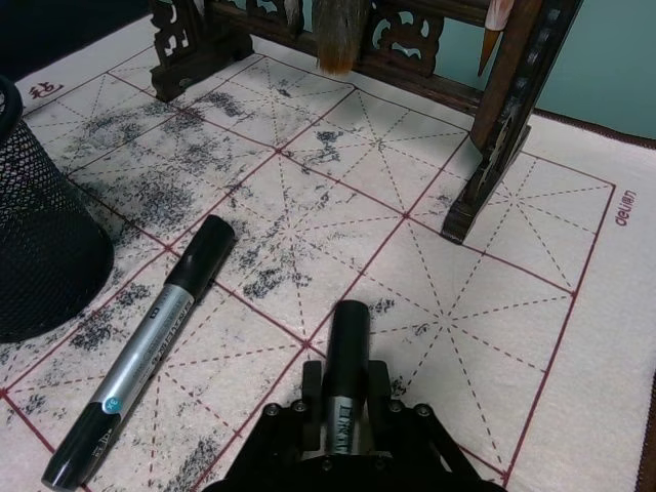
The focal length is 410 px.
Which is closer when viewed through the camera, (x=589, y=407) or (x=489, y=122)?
(x=589, y=407)

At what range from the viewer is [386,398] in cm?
14.9

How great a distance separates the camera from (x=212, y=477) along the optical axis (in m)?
0.16

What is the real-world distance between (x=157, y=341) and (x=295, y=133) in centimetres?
17.7

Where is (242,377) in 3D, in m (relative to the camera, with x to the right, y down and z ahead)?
(-0.039, 0.062, 0.188)

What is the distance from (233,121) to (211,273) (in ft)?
0.47

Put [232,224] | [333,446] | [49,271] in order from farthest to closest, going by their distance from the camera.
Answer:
1. [232,224]
2. [49,271]
3. [333,446]

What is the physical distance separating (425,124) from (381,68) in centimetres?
7.6

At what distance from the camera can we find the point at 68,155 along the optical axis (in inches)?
11.25

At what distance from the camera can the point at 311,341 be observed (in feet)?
0.65

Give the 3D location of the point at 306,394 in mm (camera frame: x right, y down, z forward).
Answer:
(-7, 55, 150)

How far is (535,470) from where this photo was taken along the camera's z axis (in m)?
0.16

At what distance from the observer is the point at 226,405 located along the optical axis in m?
0.18

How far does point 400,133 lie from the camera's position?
29.6 cm

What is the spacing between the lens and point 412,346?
19.6cm

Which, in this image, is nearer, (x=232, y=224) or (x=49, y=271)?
(x=49, y=271)

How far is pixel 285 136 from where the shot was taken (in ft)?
0.96

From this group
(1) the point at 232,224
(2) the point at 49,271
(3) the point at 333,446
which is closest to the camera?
(3) the point at 333,446

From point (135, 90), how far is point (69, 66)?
0.279 ft

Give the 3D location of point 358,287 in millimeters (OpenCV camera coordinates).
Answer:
(17, 22, 217)

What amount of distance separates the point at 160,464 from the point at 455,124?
0.28m

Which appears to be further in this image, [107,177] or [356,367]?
[107,177]

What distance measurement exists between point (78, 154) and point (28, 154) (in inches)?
5.19
